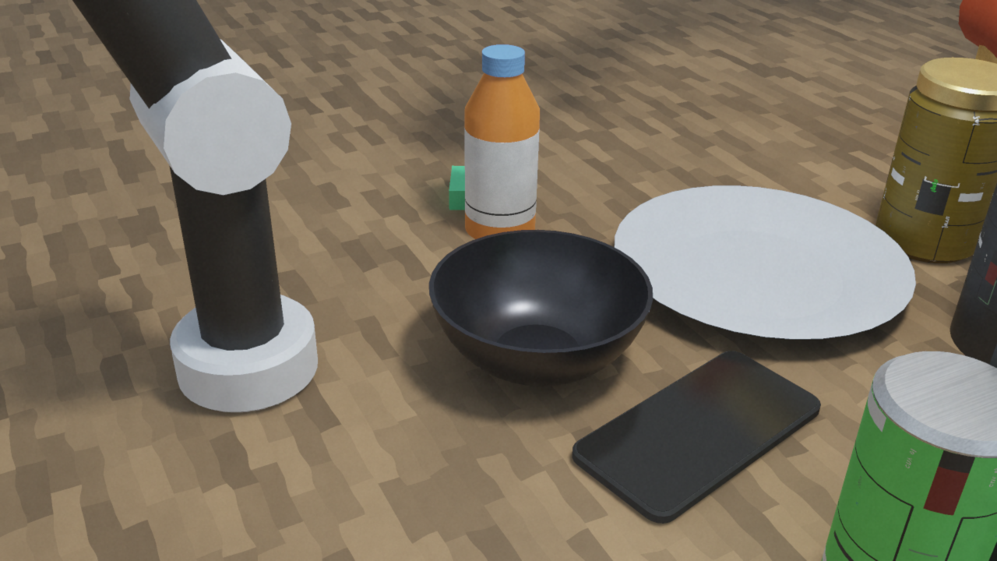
The real-world distance between the phone at 695,435 and the bowl at 540,305 is approximately 15.0 centimetres.
From where the picture was taken, the jar at 943,162 is about 67.7 centimetres away.
In this image, the depth of the bowl at 540,305 is roughly 65.0 centimetres.
The actual distance between the bottle at 501,146 and the jar at 943,162 is close to 30.9 centimetres.
In camera coordinates, the spot at pixel 231,309 has a depth of 54.6 centimetres.
